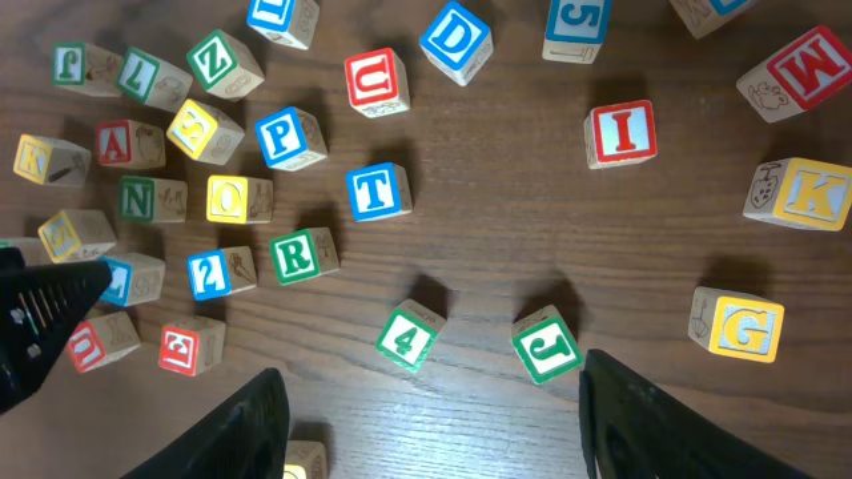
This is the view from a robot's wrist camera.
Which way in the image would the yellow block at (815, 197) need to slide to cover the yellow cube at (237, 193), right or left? Left
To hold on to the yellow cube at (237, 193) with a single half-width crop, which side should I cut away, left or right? Right
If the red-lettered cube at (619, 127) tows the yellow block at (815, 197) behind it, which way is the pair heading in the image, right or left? Left
